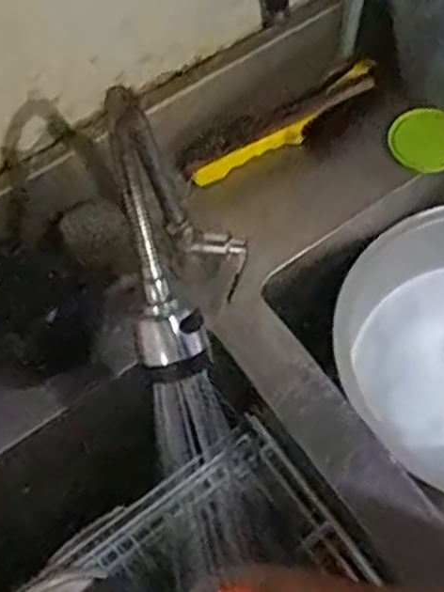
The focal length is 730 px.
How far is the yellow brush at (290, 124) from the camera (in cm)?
78.5
